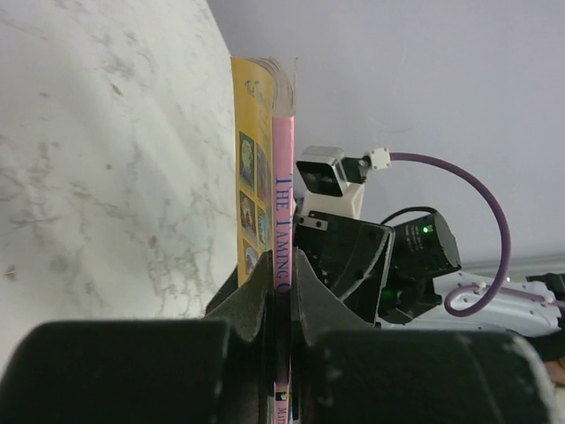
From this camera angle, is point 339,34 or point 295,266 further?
point 339,34

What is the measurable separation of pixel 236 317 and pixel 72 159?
26.6 centimetres

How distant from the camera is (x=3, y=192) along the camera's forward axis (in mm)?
228

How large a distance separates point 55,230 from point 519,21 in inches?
26.13

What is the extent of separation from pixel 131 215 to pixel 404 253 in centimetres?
26.5

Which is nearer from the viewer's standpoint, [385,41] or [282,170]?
[282,170]

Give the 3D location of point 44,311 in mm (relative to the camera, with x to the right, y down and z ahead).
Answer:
(-170, 69, 240)

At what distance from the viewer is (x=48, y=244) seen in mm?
250

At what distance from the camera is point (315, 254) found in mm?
322

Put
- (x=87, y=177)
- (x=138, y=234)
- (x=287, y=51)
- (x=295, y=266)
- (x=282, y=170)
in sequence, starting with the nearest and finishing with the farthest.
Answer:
(x=282, y=170)
(x=295, y=266)
(x=87, y=177)
(x=138, y=234)
(x=287, y=51)

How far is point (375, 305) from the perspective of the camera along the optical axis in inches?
10.51

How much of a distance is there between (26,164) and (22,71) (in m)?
0.070

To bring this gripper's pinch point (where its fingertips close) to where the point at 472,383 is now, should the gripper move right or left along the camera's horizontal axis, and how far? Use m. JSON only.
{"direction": "right", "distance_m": 0.018}

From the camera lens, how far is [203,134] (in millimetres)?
456

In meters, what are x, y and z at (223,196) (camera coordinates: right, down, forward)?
(-0.088, -0.023, 0.478)

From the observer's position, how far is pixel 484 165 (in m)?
0.678

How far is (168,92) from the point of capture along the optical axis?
403 millimetres

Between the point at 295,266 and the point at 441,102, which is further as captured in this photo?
the point at 441,102

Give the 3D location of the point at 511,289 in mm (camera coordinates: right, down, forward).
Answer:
(292, 99, 447)

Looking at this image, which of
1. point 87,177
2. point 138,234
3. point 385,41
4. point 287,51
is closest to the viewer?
point 87,177

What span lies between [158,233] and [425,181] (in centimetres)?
56.9

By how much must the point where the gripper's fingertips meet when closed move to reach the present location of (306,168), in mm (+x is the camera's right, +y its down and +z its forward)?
(19, -58, 157)

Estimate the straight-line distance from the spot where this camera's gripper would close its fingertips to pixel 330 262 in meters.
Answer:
0.154

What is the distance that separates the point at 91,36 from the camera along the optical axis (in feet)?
1.029

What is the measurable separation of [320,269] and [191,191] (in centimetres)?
19.5

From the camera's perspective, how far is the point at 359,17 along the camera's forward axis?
1.832 ft

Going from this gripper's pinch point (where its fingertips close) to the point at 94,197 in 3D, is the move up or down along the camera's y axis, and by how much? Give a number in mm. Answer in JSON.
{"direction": "up", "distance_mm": 32}
